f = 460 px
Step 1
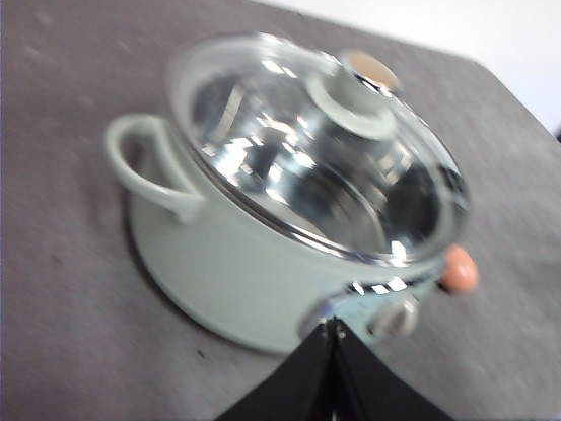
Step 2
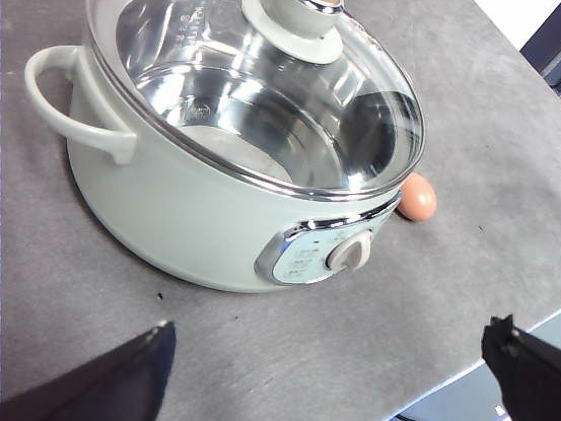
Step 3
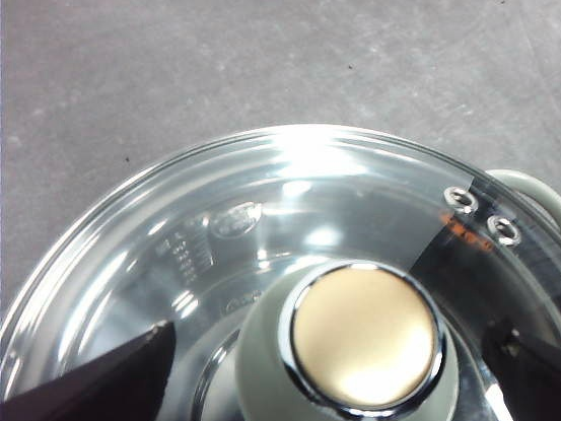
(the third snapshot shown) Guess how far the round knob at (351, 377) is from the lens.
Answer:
~0.123 meters
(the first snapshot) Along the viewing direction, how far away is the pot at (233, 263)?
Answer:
~0.275 meters
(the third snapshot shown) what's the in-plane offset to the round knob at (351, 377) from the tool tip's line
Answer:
0.005 meters right, then 0.005 meters down
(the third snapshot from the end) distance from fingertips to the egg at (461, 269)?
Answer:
~0.393 meters
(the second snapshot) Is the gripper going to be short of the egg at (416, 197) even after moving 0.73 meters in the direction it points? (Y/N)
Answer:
N
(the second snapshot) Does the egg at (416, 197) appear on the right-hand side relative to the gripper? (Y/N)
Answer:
Y
